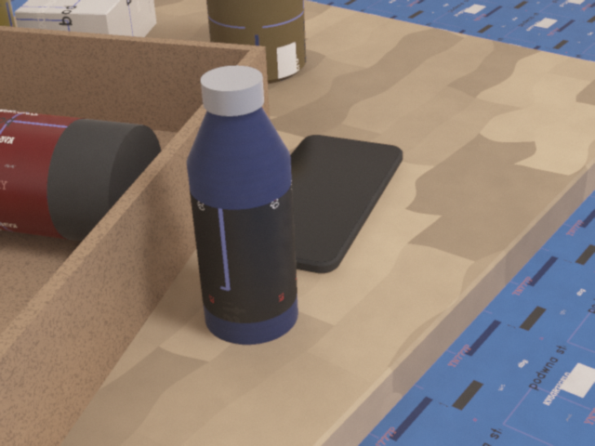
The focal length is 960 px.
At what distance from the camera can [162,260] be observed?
0.555 metres

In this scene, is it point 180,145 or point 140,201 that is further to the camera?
point 180,145

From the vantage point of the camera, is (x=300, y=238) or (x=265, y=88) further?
(x=265, y=88)

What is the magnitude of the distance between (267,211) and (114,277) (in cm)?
8.8

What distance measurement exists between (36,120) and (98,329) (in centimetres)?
16.4

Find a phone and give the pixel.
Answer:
(336, 195)

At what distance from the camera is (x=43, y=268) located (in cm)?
58.7

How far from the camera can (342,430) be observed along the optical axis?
475 mm

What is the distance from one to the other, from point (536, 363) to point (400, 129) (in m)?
0.795

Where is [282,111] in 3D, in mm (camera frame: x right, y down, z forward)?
(-12, -88, 764)

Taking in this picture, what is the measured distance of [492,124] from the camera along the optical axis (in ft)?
2.400

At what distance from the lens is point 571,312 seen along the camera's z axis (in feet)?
4.987

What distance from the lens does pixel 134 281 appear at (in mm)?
522

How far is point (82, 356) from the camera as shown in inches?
18.71

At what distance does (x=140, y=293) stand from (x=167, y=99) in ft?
0.756

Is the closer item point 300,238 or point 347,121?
point 300,238

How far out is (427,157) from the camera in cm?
69.2

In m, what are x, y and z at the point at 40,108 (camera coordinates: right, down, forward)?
(-0.203, -0.091, 0.762)
